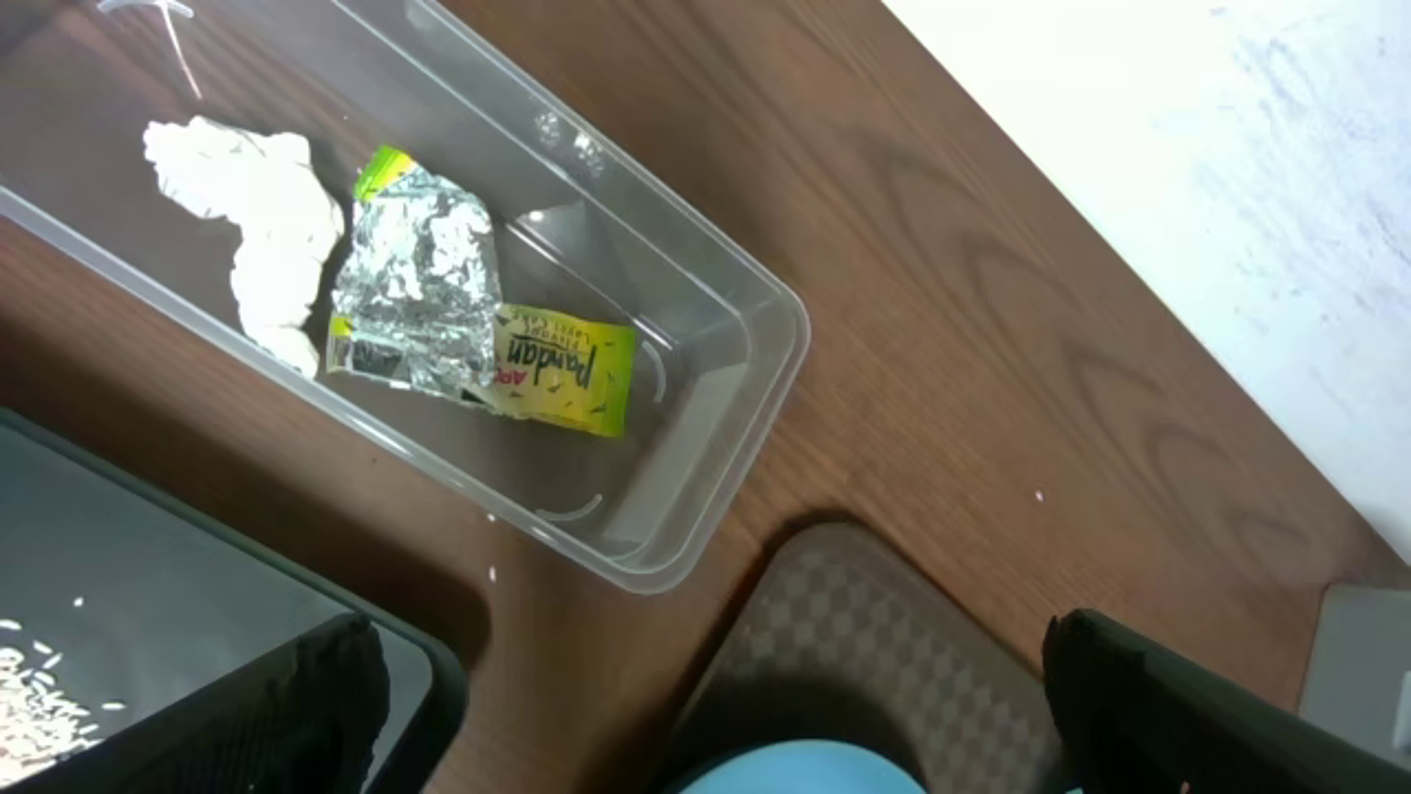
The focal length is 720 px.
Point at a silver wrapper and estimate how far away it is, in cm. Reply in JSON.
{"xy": [419, 279], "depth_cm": 29.0}
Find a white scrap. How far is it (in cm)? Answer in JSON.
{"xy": [232, 173], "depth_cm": 26.2}
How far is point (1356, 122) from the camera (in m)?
0.39
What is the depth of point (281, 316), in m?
0.28
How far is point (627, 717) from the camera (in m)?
0.33
